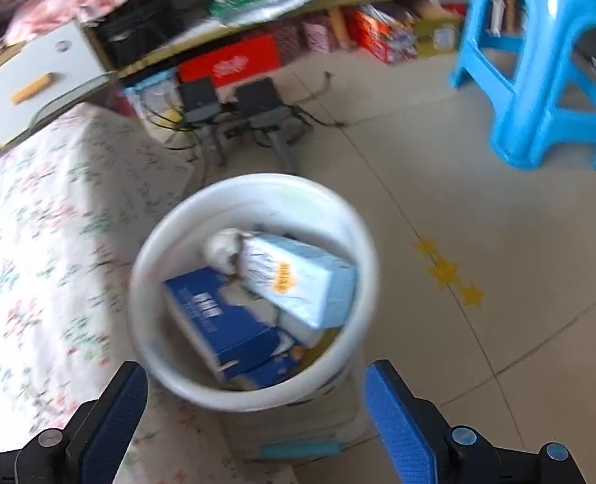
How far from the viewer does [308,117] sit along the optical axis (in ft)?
2.681

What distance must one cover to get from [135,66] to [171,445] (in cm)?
84.9

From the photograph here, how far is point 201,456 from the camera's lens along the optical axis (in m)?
0.232

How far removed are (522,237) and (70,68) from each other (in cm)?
104.1

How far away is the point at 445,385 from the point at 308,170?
48.2 cm

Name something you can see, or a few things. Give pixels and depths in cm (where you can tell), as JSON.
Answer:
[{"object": "crumpled white wad", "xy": [224, 249], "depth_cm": 31.1}, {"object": "blue plastic stool", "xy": [548, 58]}, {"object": "white round bin", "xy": [163, 237], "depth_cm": 28.5}, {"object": "dark blue box", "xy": [220, 322], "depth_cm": 26.0}, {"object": "pale blue carton", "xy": [300, 280], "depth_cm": 26.8}]

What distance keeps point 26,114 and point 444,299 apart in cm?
102.2

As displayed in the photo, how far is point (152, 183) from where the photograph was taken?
48.6 cm

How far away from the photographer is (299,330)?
293 millimetres

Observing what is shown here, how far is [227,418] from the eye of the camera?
0.354 metres

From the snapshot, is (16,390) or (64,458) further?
(16,390)

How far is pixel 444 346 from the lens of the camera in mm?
496

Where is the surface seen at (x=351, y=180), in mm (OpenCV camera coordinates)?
(108, -122, 694)

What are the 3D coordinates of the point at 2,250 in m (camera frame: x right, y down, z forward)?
(-0.324, 0.001, 0.291)

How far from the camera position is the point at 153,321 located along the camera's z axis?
25.4 centimetres

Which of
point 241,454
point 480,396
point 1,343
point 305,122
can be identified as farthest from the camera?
point 305,122

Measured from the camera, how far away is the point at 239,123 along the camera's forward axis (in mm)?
741

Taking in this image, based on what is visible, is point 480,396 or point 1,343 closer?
point 1,343
